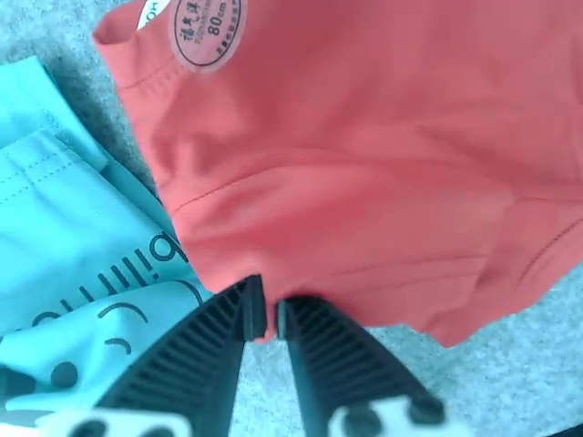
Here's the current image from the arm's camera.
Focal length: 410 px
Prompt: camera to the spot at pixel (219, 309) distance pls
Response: 112 millimetres

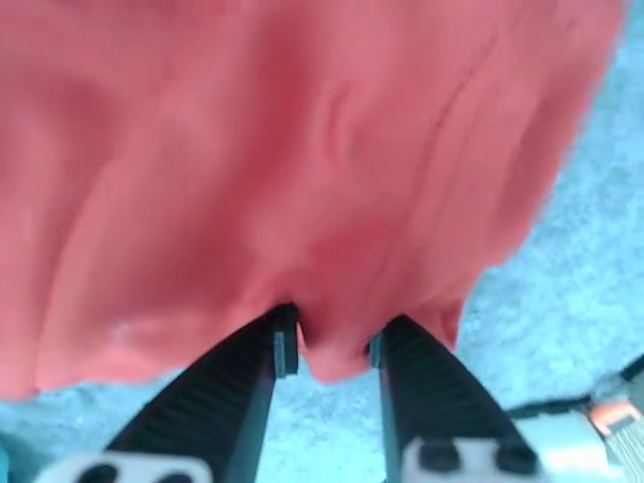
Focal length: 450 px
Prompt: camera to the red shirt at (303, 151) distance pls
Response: 103 millimetres

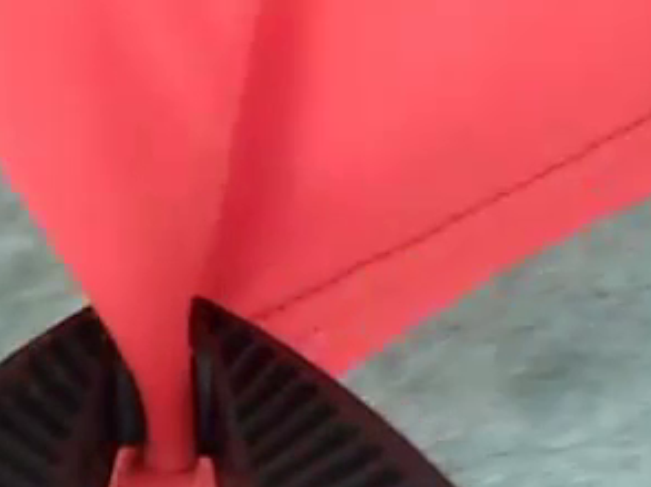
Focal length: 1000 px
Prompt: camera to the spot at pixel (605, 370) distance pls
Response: 202 millimetres

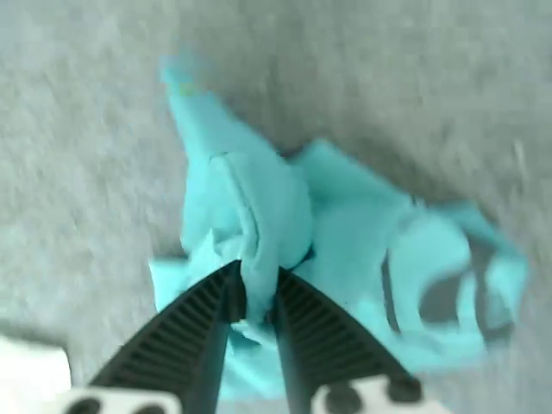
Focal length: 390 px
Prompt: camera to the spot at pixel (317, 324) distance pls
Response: 103 millimetres

